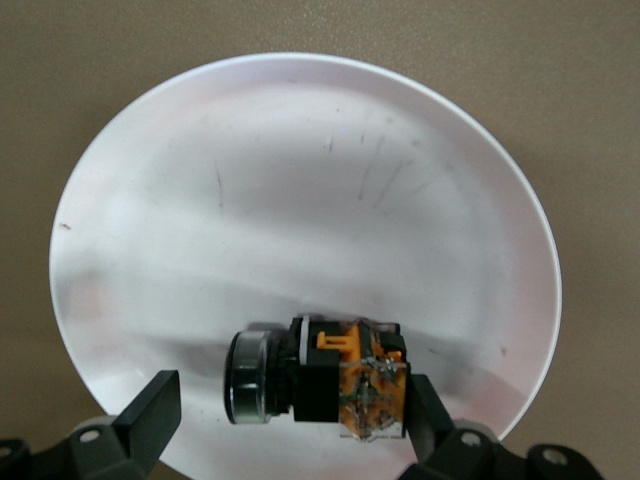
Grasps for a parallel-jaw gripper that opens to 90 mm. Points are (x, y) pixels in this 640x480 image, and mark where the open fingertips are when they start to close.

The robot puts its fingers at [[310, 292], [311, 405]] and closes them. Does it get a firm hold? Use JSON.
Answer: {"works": true}

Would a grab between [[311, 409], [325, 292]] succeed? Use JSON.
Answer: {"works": true}

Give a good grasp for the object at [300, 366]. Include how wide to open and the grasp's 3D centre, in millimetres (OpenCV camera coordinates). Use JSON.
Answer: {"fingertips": [[316, 441], [335, 260]], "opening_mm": 82, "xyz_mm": [1, 45, 151]}

